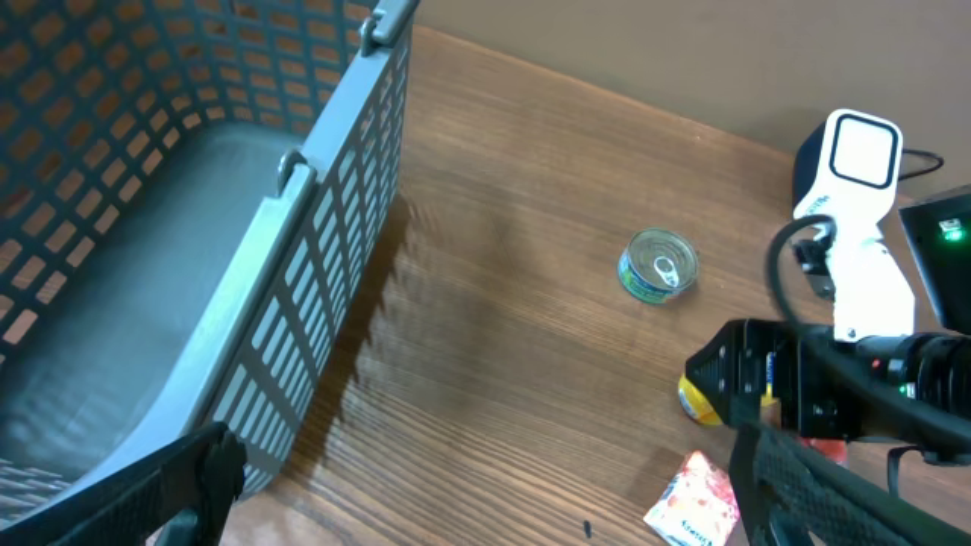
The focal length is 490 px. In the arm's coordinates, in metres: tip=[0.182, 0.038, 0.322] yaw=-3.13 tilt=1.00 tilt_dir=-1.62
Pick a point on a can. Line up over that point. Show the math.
Can: pixel (659, 258)
Spot straight below the gripper: (437, 535)
Offset right in the picture: about 0.210 m
Offset up in the picture: about 0.256 m
Picture right, in the arm's axes = (cos(yaw), sin(yaw)) = (cos(-3.13), sin(-3.13)) = (-1.000, -0.012)
Picture up, in the arm's axes = (-sin(yaw), cos(yaw)) = (0.012, -1.000)
Move = offset right * picture right + offset up * picture up = 0.210 * (-1.000, -0.012) + 0.256 * (0.012, -1.000) = (-0.207, -0.259) m
Goal = tip + move = (0.182, 0.038) + (-0.207, -0.259) = (-0.025, -0.221) m
Length of the move = sqrt((-0.207)^2 + (-0.259)^2) = 0.332 m
Lined up before moving (within 0.02 m)? 0.332 >= 0.02, so no
